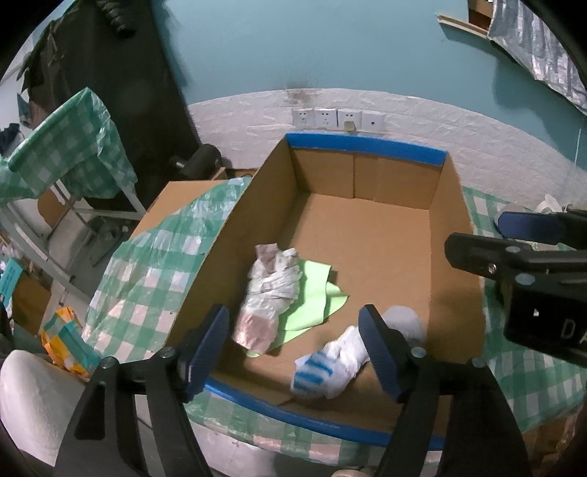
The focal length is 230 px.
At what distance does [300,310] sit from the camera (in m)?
0.246

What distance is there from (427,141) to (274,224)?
70.6 centimetres

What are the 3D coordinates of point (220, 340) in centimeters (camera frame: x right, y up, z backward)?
(-3.3, -4.3, -9.4)

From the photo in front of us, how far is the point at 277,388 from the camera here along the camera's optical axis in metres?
0.207

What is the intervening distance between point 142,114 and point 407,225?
3.030 ft

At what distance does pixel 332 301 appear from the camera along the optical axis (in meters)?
0.253

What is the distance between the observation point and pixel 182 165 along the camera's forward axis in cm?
84.8

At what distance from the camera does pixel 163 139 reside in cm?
75.3

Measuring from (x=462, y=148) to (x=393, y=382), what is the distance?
887 mm

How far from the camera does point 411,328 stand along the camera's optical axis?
7.09 inches

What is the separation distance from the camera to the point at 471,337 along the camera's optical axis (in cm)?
11.4

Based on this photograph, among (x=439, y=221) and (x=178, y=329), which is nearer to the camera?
(x=178, y=329)

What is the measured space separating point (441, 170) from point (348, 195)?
0.492ft

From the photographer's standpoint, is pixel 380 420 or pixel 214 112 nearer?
pixel 380 420

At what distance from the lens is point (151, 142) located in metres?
0.700

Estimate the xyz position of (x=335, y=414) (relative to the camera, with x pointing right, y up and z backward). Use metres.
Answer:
(0.042, -0.163, -0.173)

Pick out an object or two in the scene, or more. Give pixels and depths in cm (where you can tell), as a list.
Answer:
- open cardboard box (455, 206): 19.2 cm
- light green cloth (316, 297): 24.3 cm
- orange package (62, 330)

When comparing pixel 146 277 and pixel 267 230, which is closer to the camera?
pixel 267 230
